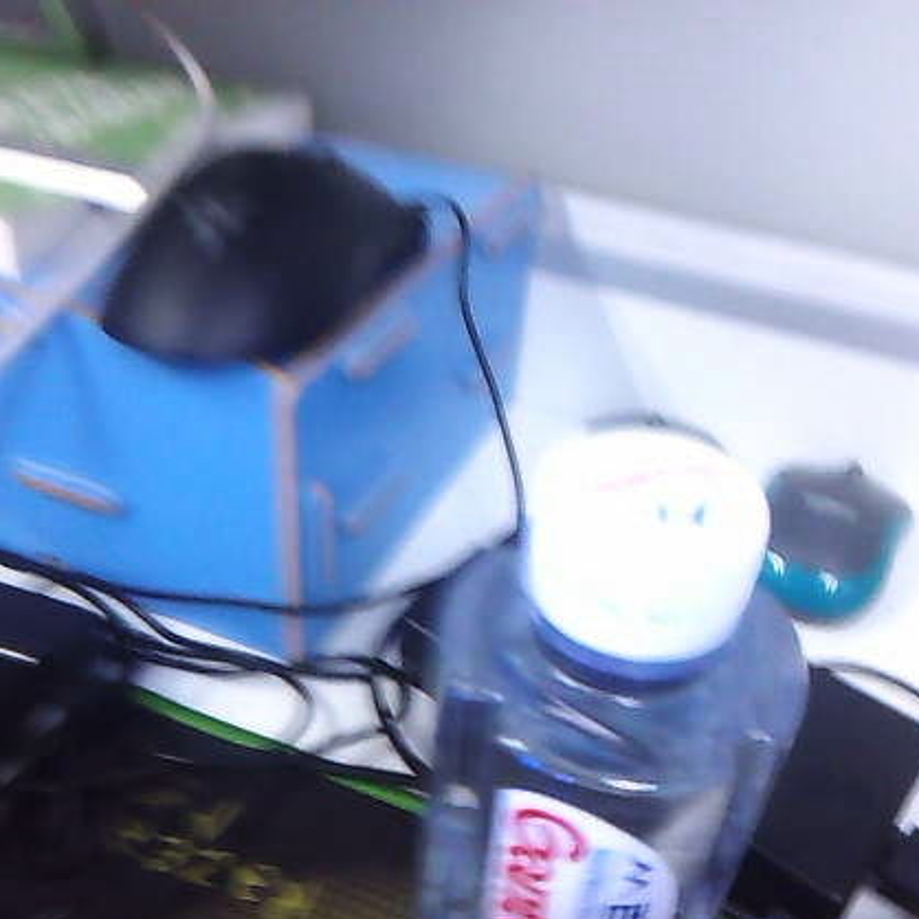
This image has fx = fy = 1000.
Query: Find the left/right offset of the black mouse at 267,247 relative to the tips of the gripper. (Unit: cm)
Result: left by 6 centimetres
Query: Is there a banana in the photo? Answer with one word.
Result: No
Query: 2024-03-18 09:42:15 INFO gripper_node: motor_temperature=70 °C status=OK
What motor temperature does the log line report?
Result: The log line reports a motor temperature of 70 °C.
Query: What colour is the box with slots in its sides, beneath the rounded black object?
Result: The box is blue.
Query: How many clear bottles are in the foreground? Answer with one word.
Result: One
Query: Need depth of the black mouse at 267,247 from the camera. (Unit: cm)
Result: 29 centimetres
